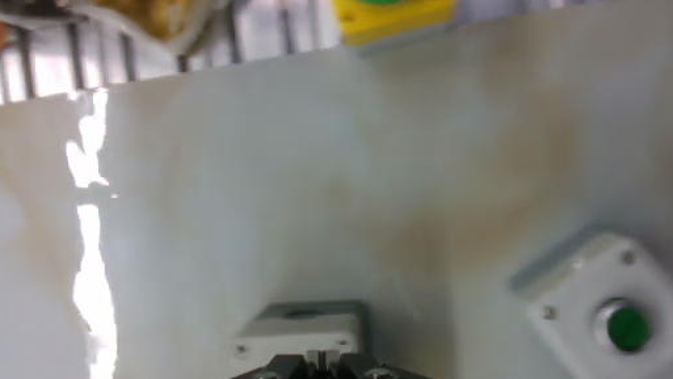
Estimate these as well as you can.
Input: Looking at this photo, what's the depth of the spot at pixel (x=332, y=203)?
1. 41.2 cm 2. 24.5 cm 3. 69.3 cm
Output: 1
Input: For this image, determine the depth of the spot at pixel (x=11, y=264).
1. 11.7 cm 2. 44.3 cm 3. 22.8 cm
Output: 2
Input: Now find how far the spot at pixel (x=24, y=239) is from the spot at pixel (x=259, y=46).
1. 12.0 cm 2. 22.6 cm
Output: 2
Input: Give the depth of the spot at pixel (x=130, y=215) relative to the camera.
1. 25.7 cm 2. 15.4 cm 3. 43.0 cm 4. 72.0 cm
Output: 3
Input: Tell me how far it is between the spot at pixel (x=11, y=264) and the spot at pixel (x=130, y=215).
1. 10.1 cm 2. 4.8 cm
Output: 1
